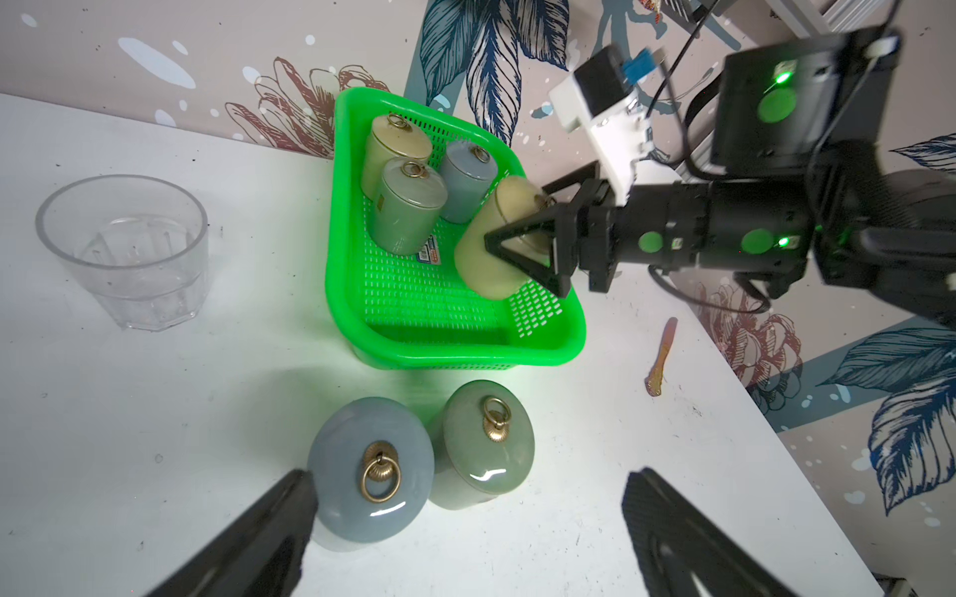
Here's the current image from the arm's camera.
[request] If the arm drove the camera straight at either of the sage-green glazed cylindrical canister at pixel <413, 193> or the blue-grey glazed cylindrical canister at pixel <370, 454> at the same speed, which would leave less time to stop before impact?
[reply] the blue-grey glazed cylindrical canister
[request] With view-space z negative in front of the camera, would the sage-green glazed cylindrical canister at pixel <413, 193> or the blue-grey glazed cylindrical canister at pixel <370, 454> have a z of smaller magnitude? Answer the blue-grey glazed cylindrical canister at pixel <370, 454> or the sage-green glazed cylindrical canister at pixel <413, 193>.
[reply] the blue-grey glazed cylindrical canister
